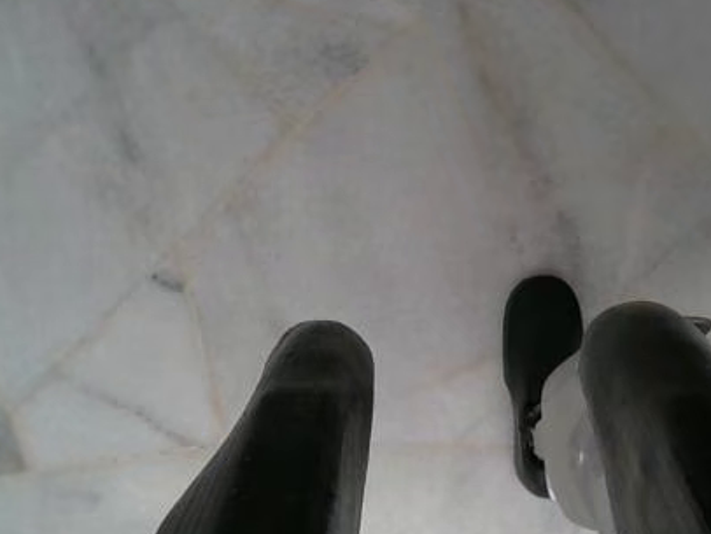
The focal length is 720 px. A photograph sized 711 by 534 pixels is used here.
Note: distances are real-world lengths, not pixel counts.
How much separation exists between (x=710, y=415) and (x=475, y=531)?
23.88 inches

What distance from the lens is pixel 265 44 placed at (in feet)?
2.135

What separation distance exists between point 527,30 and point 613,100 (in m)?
0.097

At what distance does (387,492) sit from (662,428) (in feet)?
1.968

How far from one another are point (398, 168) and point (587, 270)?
0.189 meters

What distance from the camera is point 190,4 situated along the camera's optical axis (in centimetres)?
66.5

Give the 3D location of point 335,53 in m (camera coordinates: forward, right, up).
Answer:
(0.641, -0.016, 0.186)

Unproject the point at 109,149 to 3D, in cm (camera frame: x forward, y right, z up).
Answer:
(67.7, -22.0, 10.5)

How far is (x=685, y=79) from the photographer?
0.606 meters

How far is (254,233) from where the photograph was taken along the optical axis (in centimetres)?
65.6

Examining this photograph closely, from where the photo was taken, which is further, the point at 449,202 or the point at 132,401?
the point at 132,401

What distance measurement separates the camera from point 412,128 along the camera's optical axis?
0.630 metres

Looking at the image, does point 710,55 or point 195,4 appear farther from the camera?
point 195,4

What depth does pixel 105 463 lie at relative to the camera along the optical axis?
687 millimetres

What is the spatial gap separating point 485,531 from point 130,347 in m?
0.369

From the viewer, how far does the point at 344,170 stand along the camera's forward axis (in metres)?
0.641

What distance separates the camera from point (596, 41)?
616 millimetres

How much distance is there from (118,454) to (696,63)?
63.3 centimetres

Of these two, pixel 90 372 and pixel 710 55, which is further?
pixel 90 372

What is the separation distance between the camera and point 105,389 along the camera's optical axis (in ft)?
2.245

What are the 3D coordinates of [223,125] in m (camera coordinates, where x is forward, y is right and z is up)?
(0.658, -0.116, 0.125)
